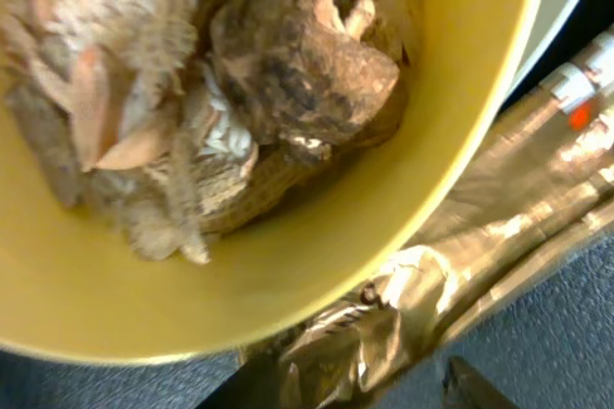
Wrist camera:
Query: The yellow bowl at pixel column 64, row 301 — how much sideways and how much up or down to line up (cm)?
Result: 5.2 cm to the left; 2.9 cm up
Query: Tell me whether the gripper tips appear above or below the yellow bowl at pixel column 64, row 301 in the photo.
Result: below
